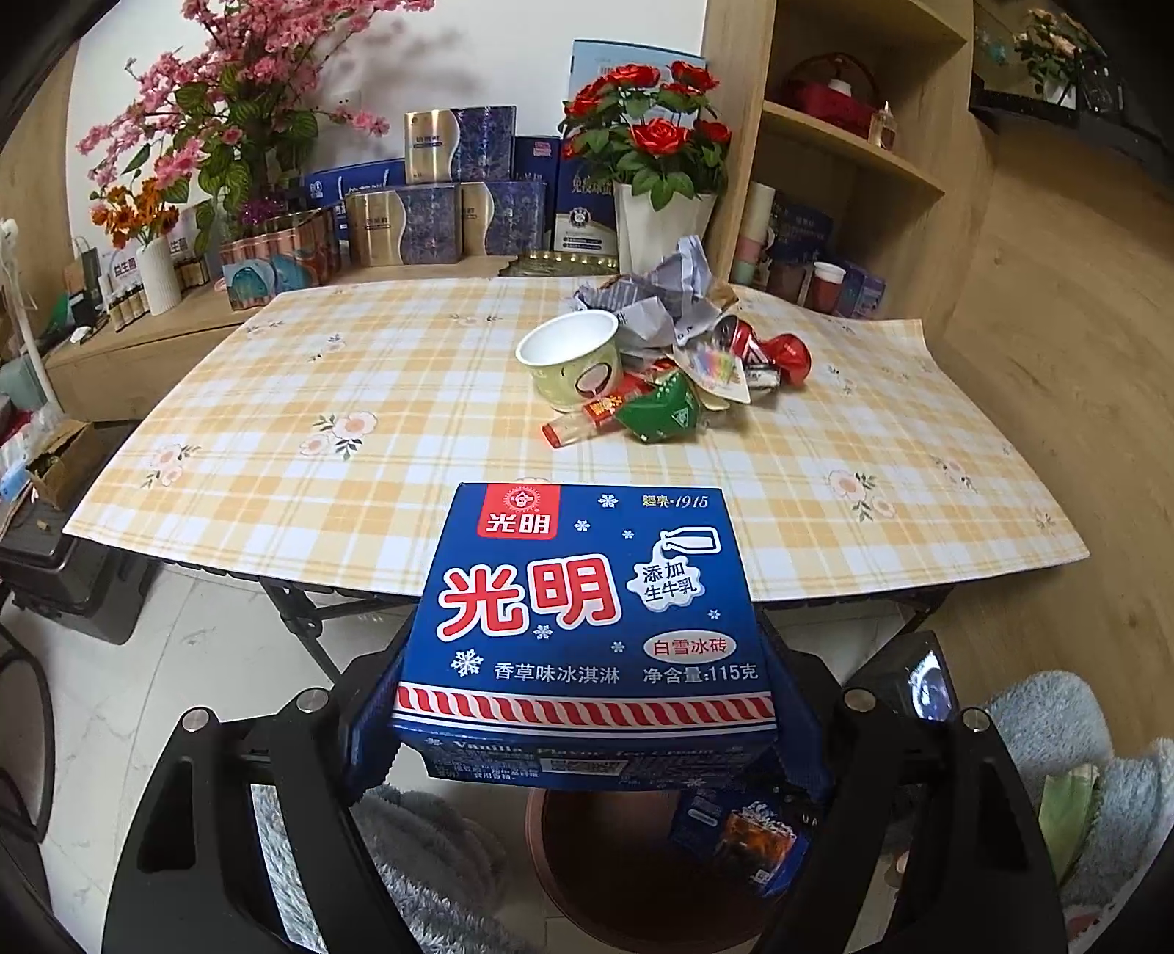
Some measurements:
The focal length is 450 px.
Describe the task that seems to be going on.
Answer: Rubbish is apparently being cleared from the table into a bin below.
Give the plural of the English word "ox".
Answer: Oxen
narrower than 40 mm, the green wrapper near 660,415? Reply YES or NO.
Answer: NO
How wide does the hand have to open to take the paper cup near 576,368, in mm?
Answer: 77 mm
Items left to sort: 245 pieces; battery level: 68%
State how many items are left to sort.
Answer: 245 pieces
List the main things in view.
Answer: Table, checked tablecloth, blue box, cup, wrappers, crumpled paper, flowers, shelves, bin
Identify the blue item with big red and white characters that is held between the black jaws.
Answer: It is a box of vanilla-flavored ice cream.
